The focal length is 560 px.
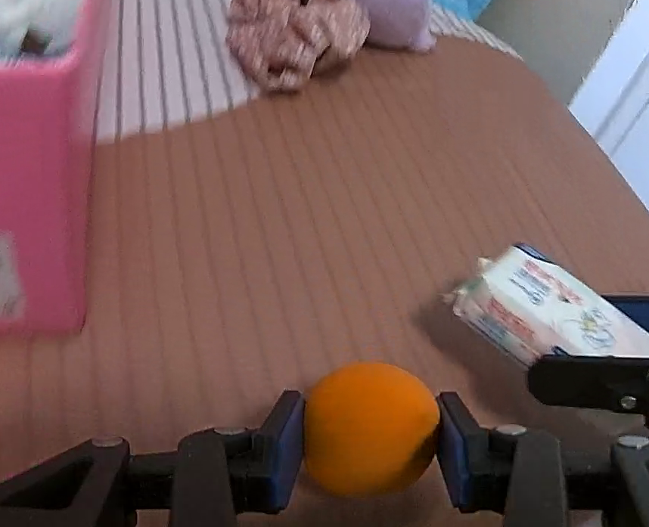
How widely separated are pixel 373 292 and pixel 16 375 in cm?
14.8

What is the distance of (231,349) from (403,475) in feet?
0.30

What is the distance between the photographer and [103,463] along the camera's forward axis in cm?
8.6

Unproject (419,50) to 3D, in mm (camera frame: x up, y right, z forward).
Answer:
(164, 71, 409)

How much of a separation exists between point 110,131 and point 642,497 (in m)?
0.27

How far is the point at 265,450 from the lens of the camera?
10.7cm

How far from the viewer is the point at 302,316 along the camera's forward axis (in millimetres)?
223

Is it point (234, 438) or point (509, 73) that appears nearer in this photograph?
point (234, 438)

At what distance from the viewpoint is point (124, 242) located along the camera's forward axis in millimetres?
221

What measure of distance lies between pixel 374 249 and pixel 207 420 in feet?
0.38

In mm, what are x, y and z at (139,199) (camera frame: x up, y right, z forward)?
(28, -81, 238)

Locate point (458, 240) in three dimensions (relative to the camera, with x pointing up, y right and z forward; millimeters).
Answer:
(12, 68, 281)

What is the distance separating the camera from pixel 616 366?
0.521 ft

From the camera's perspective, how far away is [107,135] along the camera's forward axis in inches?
10.18

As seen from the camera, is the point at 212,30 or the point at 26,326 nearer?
the point at 26,326

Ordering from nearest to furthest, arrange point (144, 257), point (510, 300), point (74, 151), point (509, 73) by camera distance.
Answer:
point (74, 151) → point (510, 300) → point (144, 257) → point (509, 73)

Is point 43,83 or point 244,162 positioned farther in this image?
point 244,162

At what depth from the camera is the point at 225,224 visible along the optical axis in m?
0.24

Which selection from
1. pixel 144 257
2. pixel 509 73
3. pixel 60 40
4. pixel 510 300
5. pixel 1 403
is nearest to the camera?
pixel 1 403

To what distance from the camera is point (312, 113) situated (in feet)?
1.05

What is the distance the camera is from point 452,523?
18.1 centimetres

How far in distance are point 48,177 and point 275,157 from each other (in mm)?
166

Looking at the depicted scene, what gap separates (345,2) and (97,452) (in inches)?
12.53
